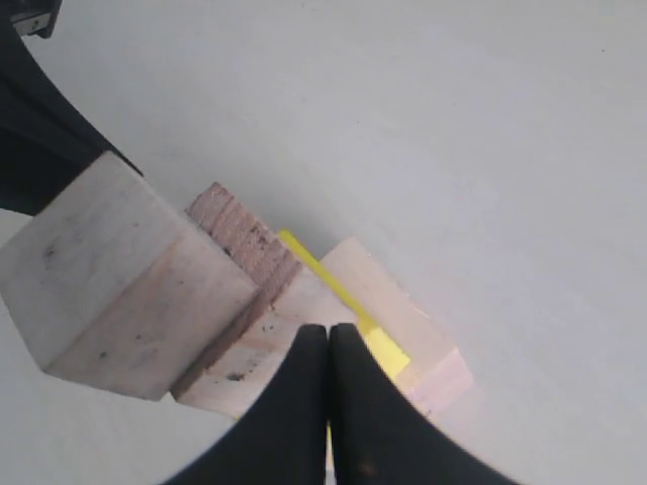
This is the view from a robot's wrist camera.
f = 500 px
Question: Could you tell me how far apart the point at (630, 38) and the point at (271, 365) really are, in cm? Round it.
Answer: 35 cm

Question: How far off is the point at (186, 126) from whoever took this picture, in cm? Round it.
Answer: 48 cm

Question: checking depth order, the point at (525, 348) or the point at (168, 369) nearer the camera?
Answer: the point at (168, 369)

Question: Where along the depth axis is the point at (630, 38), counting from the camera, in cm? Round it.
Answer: 35 cm

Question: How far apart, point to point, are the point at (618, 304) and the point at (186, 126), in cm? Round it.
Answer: 38 cm

